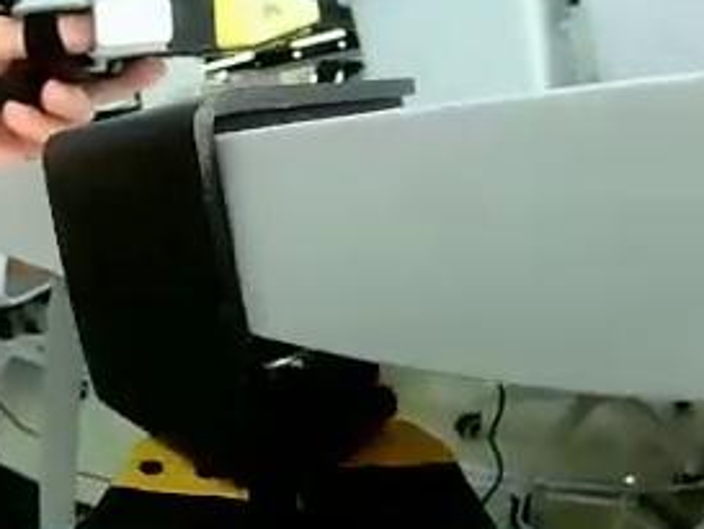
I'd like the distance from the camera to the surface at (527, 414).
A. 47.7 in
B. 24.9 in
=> A.
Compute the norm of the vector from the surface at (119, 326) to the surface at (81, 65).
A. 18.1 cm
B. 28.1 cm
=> A.
